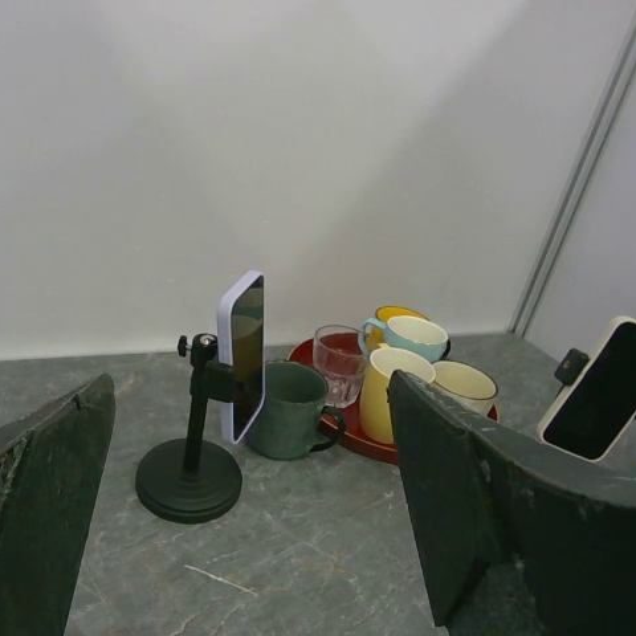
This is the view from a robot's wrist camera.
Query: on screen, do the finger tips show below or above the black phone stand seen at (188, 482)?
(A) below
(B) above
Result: B
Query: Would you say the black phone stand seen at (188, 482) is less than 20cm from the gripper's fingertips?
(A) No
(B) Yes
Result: A
